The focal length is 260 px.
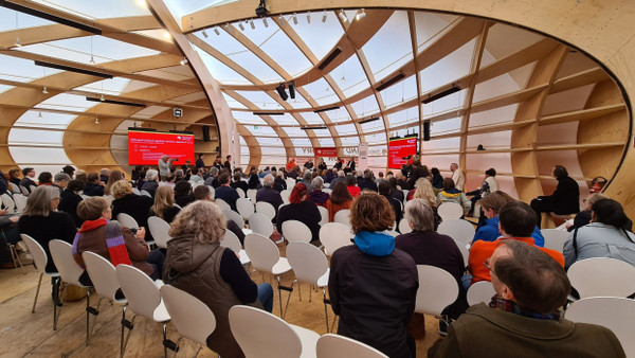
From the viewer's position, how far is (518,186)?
6.92 metres

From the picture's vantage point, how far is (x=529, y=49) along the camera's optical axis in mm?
5742

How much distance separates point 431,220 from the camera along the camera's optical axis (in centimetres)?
209

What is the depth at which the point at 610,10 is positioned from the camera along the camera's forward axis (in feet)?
12.6

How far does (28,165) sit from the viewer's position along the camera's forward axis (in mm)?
12133

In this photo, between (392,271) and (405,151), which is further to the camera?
(405,151)

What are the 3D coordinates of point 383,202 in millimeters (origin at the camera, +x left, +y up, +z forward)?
(-452, -163, 1766)

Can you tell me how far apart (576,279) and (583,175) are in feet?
16.7

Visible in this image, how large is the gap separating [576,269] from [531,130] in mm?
5497

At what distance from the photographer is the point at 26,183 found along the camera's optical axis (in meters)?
6.34

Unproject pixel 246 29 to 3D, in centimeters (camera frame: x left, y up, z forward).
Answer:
(234, 490, 845)

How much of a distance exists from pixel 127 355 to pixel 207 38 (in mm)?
9750

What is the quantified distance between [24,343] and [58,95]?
13448mm

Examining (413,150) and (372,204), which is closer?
(372,204)

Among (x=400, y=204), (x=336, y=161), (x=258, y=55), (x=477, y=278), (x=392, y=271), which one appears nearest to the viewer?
(x=392, y=271)

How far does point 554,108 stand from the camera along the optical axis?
6195 millimetres

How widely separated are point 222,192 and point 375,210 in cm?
422

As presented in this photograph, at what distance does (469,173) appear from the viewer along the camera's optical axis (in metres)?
8.76

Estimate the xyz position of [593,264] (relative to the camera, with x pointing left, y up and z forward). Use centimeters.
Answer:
(-218, -67, 204)

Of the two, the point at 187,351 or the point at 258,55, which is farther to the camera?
the point at 258,55

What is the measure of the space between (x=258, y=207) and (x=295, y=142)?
51.4 ft

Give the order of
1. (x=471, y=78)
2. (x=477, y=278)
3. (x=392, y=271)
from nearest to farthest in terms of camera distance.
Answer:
(x=392, y=271), (x=477, y=278), (x=471, y=78)

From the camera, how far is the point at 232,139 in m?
13.4
